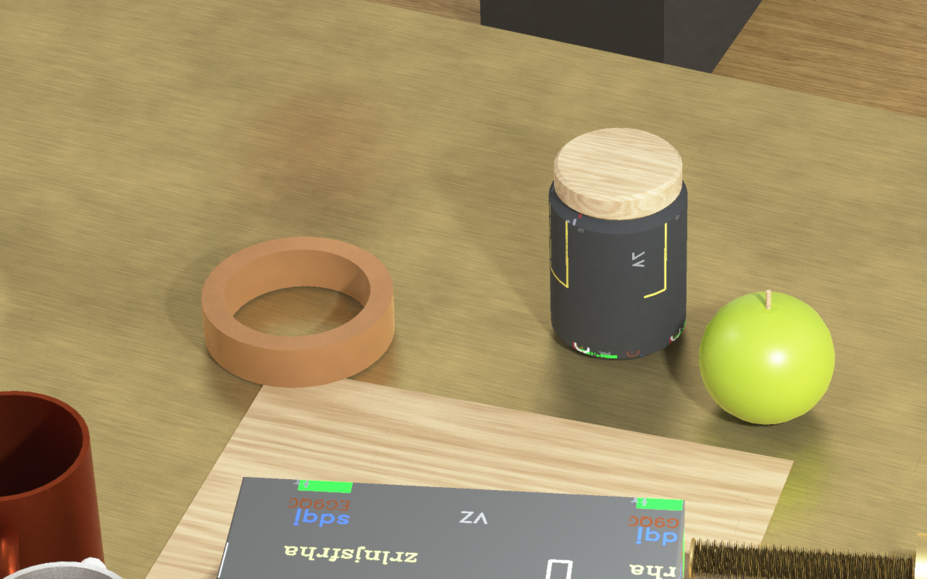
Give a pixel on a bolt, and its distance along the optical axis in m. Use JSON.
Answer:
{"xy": [802, 562], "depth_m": 1.620}

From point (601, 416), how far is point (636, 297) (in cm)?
6.3

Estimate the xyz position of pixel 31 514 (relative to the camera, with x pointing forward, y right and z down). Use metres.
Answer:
(1.550, -0.192, 0.100)

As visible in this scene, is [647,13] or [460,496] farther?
[647,13]

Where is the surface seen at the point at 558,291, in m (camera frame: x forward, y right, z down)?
(1.781, 0.048, 0.001)

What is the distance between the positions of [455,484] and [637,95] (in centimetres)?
36.1

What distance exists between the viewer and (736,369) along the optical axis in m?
1.71

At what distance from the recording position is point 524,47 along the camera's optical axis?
6.675 feet

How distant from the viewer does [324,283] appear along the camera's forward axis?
72.64 inches

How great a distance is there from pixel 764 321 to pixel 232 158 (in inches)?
14.80

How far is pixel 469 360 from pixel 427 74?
27.3 cm

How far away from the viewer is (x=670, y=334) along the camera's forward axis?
178.7cm

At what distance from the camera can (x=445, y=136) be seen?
1.96m

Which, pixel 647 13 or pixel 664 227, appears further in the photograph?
pixel 647 13

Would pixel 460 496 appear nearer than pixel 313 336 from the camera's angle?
Yes

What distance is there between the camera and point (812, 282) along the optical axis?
1840mm

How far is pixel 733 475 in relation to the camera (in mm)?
1711

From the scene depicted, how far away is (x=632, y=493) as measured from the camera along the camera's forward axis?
5.587ft
